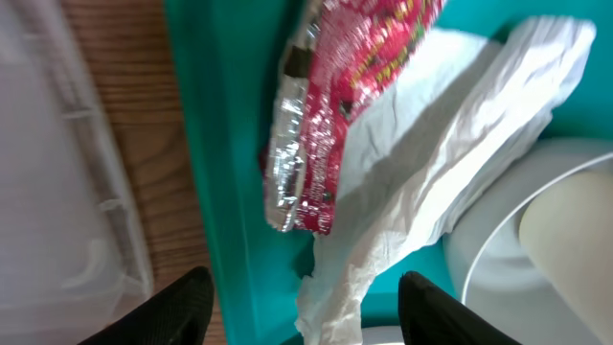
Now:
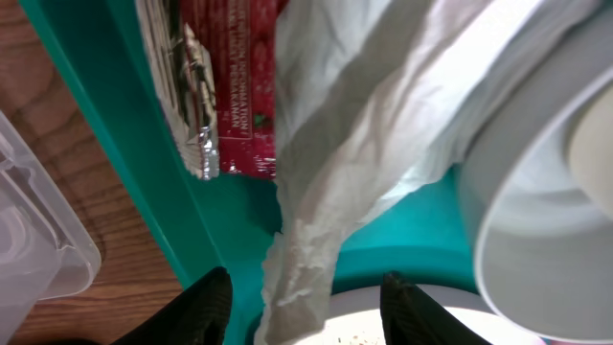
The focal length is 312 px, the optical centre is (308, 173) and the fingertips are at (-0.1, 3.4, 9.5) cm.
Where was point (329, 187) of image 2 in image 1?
[374, 243]
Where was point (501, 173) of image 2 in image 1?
[481, 239]
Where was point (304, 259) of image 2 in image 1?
[351, 292]
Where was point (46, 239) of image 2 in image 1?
[116, 267]
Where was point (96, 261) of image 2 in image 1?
[149, 290]
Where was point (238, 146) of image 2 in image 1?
[309, 211]
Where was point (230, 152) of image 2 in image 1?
[304, 215]
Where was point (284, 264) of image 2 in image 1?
[333, 296]
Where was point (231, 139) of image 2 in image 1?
[306, 206]
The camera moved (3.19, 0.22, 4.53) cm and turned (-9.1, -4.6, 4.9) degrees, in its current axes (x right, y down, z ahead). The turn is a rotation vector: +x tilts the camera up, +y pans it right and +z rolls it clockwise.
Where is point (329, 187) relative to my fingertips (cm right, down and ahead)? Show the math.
In image 1: (374, 243)
Lens distortion: small
Corrected for the turn = (374, 243) rotated by (9.1, 4.6, -4.9) degrees = (403, 186)
Shift in x = 403 - 329 = 74 px
Pixels from centre = 403 - 308 = 95 px
Depth = (focal length · move right - pixels from centre · move ahead) / shift = (312 · 3.19 - 95 · 4.53) / 74 = (995.28 - 430.35) / 74 = 564.93 / 74 = 7.6 cm
Right of the camera = (x - centre x) · depth / focal length = (329 - 308) · 7.6 / 312 = 0.5 cm
Down from the camera = (y - centre y) · depth / focal length = (187 - 173) · 7.6 / 312 = 0.3 cm
From the fingertips = (right, down, depth) - fingertips = (0.5, 0.3, 7.6) - (-0.1, 3.4, 9.5) = (0.6, -3.1, -1.9) cm
Between the fingers? no
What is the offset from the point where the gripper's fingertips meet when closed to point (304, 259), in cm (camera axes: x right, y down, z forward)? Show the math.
In image 1: (351, 292)
Lens distortion: small
Corrected for the turn = (351, 292) rotated by (9.1, 4.6, -4.9) degrees = (382, 234)
Shift in x = 382 - 304 = 78 px
Pixels from centre = 382 - 308 = 74 px
Depth = (focal length · move right - pixels from centre · move ahead) / shift = (312 · 3.19 - 74 · 4.53) / 78 = (995.28 - 335.22) / 78 = 660.06 / 78 = 8.5 cm
Right of the camera = (x - centre x) · depth / focal length = (304 - 308) · 8.5 / 312 = -0.1 cm
Down from the camera = (y - centre y) · depth / focal length = (259 - 173) · 8.5 / 312 = 2.3 cm
From the fingertips = (right, down, depth) - fingertips = (-0.1, 2.3, 8.5) - (-0.1, 3.4, 9.5) = (0.0, -1.1, -1.0) cm
Between the fingers? maybe
